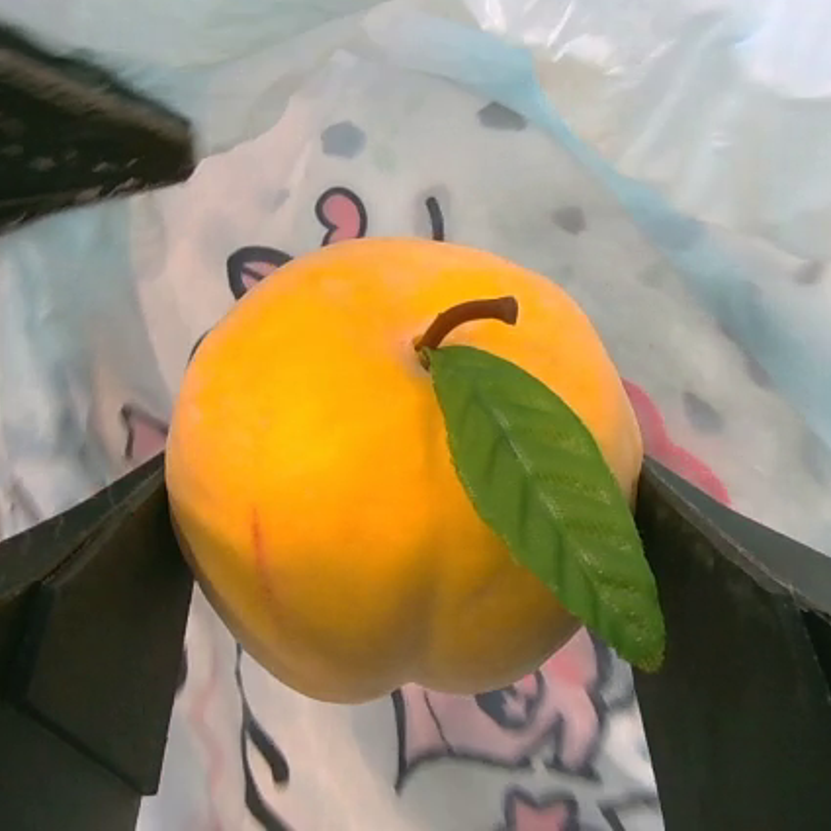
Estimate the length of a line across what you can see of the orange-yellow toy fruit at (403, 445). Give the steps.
Physical size ≈ 6.3 cm
Edges: (403, 239), (403, 681)
Size in pixels = 681 − 239 = 442 px
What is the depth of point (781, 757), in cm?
7.8
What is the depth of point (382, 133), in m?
0.248
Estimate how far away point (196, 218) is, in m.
0.274
